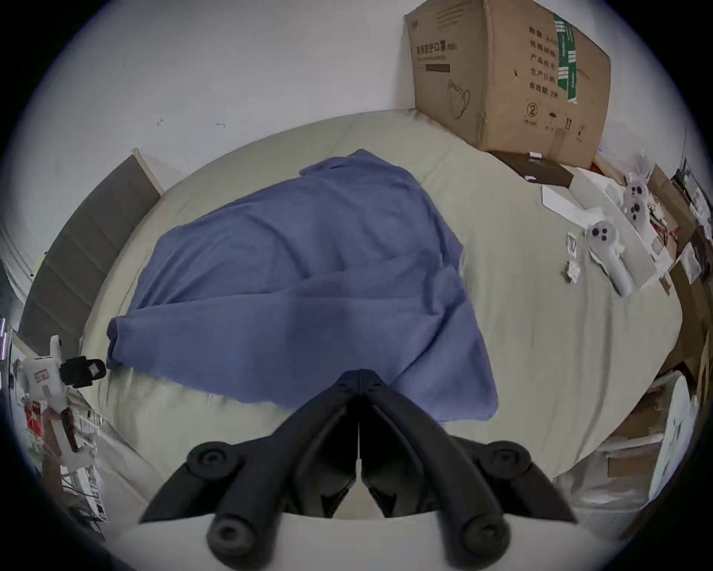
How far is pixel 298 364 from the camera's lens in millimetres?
175

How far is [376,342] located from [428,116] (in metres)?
0.87

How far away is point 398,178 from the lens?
31.1 cm

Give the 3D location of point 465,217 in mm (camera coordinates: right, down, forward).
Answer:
(150, -95, 258)

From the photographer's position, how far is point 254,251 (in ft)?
0.89

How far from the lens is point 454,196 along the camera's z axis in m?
0.29

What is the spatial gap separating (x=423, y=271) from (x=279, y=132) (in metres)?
0.98

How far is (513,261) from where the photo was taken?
207 mm

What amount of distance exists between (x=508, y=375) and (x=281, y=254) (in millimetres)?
286

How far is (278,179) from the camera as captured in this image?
418mm

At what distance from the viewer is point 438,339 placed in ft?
0.56

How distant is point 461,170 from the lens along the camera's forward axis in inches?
13.17

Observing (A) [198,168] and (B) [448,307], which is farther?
(A) [198,168]

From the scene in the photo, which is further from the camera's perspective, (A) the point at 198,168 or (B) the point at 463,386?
(A) the point at 198,168

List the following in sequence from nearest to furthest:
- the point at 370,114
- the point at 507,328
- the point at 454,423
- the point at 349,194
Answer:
the point at 454,423 → the point at 507,328 → the point at 349,194 → the point at 370,114

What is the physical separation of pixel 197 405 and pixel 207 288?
159mm

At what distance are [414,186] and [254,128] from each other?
946 millimetres

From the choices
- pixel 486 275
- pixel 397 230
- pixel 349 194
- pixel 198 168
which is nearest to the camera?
pixel 486 275

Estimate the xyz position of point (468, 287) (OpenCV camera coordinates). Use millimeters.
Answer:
(115, 1, 199)

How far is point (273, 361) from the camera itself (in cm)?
17.9

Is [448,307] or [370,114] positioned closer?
[448,307]

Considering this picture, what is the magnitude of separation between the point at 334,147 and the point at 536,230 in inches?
19.83

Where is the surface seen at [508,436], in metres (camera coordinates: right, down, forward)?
(0.125, 0.125, 0.115)
